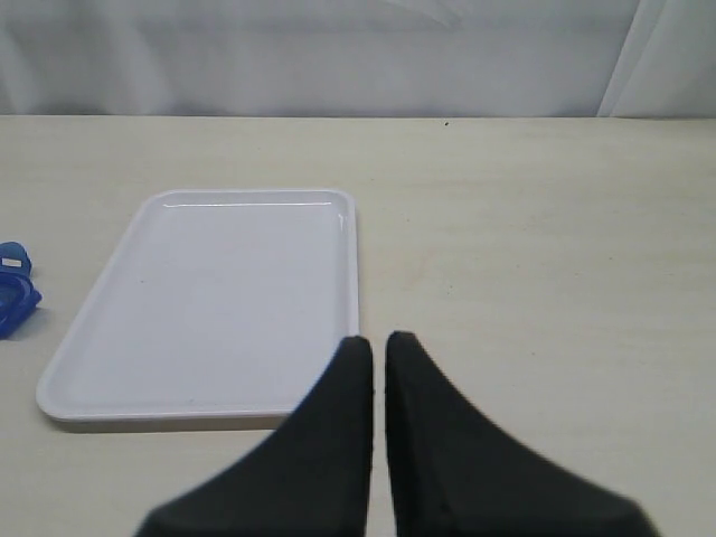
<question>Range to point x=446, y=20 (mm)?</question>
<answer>648mm</answer>
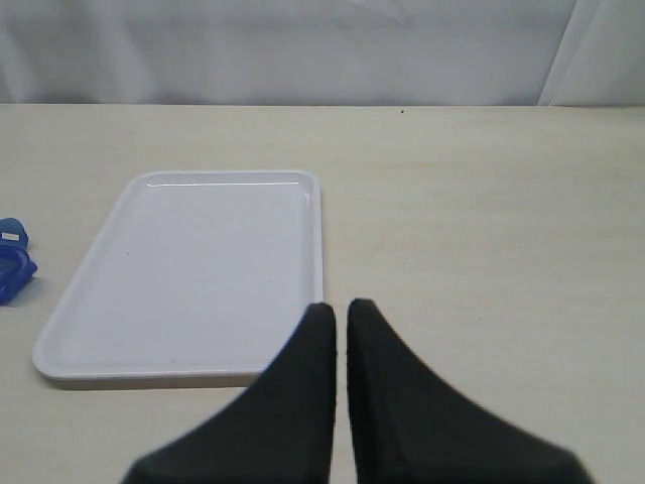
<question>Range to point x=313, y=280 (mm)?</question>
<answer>407mm</answer>
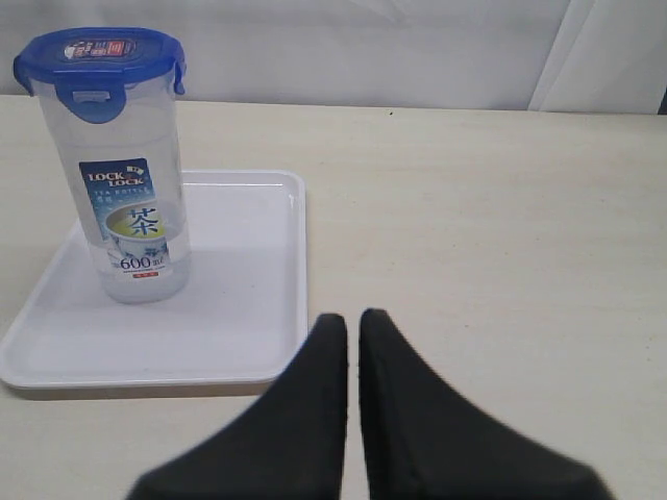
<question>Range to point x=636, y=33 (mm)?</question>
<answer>645mm</answer>
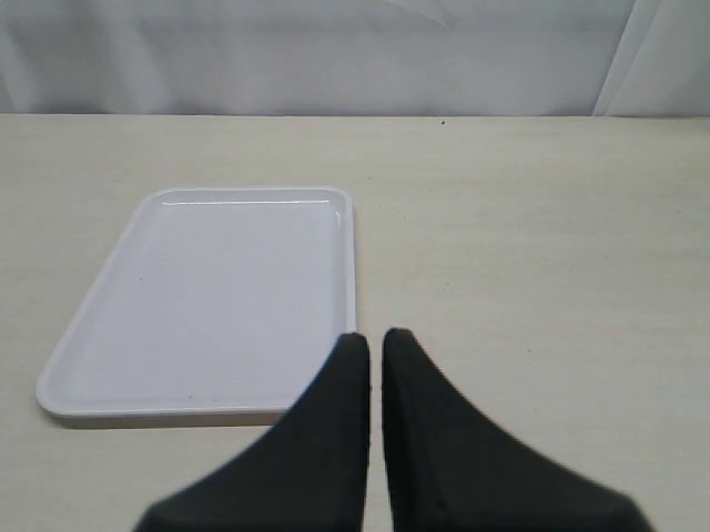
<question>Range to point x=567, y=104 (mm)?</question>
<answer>714mm</answer>
